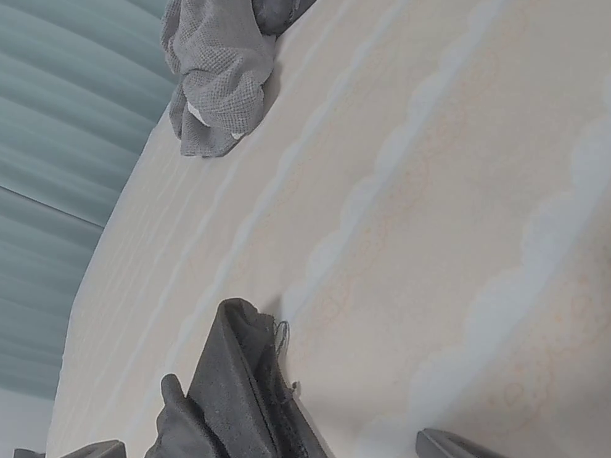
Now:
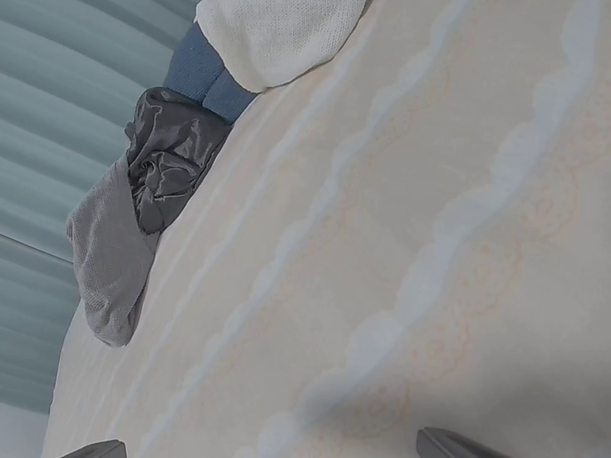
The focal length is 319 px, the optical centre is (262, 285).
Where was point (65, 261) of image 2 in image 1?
[77, 219]
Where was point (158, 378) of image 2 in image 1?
[405, 41]
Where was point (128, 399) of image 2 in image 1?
[307, 136]
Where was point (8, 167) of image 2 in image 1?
[19, 113]
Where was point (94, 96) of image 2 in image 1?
[117, 36]
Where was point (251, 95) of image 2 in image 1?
out of view
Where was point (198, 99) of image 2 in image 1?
out of view
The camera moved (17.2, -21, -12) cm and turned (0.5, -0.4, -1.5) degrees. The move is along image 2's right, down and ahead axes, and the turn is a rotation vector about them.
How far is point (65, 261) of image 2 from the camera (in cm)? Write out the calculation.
Same point in image 1: (77, 219)
Lens distortion: too large to triangulate
Depth by eye ≈ 160.2 cm
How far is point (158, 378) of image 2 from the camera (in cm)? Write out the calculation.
Same point in image 1: (405, 41)
Lens distortion: too large to triangulate
Depth by eye ≈ 26.0 cm
